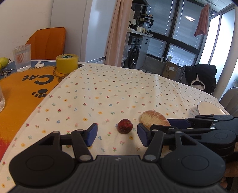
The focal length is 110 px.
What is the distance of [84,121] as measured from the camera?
17.2 centimetres

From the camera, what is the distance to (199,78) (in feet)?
3.098

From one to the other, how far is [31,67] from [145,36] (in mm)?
2124

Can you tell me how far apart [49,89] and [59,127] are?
138 mm

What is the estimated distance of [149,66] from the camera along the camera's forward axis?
8.612ft

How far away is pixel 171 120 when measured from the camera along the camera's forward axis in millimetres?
189

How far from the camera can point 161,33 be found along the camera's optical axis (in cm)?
220.9

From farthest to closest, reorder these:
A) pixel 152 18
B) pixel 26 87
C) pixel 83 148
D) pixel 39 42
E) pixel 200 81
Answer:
pixel 152 18 → pixel 200 81 → pixel 39 42 → pixel 26 87 → pixel 83 148

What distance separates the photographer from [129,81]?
35.6 centimetres

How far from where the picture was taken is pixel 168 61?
2.345 metres

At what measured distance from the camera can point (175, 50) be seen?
7.406ft

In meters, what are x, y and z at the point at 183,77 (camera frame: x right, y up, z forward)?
(0.756, 0.247, 1.107)

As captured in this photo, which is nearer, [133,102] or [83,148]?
[83,148]

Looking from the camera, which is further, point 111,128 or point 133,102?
point 133,102

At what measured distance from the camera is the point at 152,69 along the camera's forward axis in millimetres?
2616

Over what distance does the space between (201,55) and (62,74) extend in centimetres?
267.9

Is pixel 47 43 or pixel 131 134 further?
pixel 47 43

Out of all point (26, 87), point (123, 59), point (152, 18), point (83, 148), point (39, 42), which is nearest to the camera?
point (83, 148)

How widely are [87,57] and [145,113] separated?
0.783 meters

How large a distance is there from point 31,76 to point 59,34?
25.00 inches

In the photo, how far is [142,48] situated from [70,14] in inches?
66.57

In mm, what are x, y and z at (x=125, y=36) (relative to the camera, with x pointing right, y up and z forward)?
(79, 688, 1076)

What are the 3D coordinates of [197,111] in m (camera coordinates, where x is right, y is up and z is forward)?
(0.256, -0.039, 0.289)
